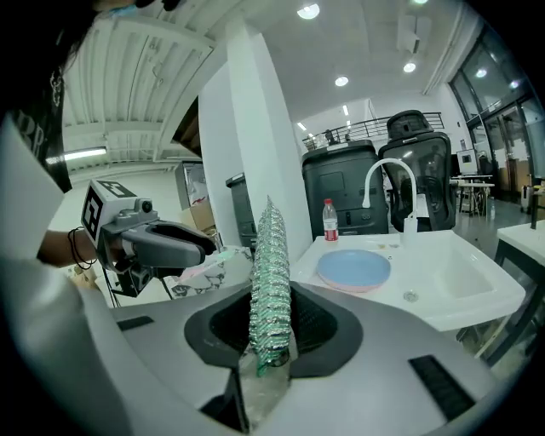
Pick the farther one: pixel (218,145) or pixel (358,112). pixel (358,112)
What is the distance between the camera and pixel (240,171), in cm? 144cm
Straight-line distance, pixel (259,110) to pixel (358,112), in cm? 673cm
Is the separation between the green scrubber near (270,273) and the camera under 3.1cm? no
What is the direct line distance between the green scrubber near (270,273) and pixel (240,171), in cm? 155cm
How far do you reckon pixel (351,138) is from pixel (218,145), in cm? 575cm
Pixel (351,138) farther than pixel (238,259) by, in cm? 385cm
